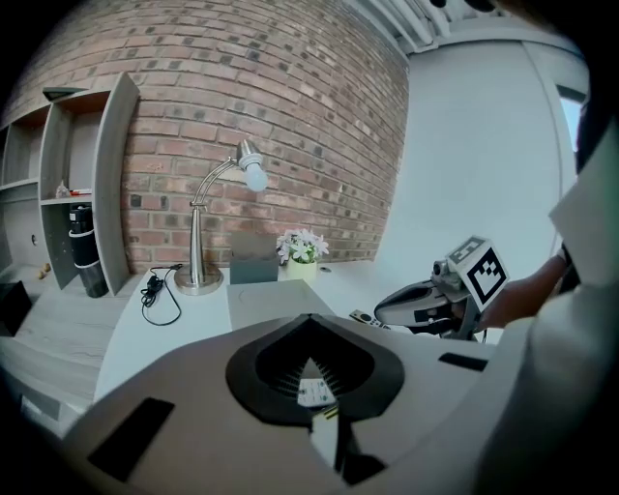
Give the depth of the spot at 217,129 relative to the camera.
34.7 centimeters
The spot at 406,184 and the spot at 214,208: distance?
115.0 centimeters
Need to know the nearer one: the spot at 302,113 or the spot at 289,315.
The spot at 289,315
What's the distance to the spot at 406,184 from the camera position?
87.5 centimeters
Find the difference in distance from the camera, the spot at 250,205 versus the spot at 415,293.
29.0 centimeters
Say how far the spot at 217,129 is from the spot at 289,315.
58.9 centimeters
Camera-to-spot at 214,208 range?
43.7 centimeters
